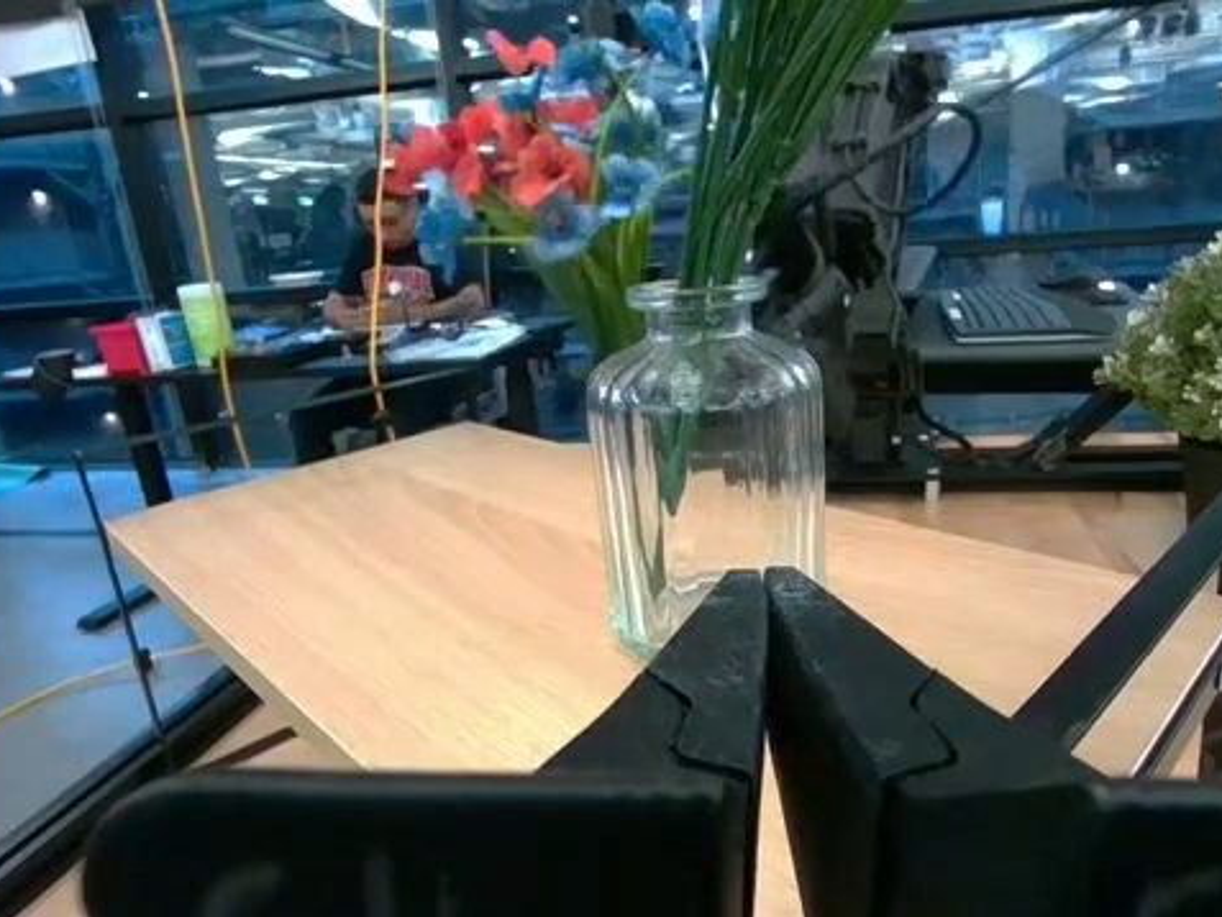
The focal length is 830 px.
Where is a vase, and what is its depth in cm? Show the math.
Location: (703, 398)
Opposite edges: (597, 475), (823, 450)
Size in pixels = √((823 - 597)² + (475 - 450)²) = 227 px
Real size ≈ 6.1 cm
Depth = focal length · real size / size in pixels = 830 · 6.1 / 227 = 22.3 cm
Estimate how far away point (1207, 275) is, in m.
0.552
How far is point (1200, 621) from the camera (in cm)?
22.7
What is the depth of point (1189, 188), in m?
3.104
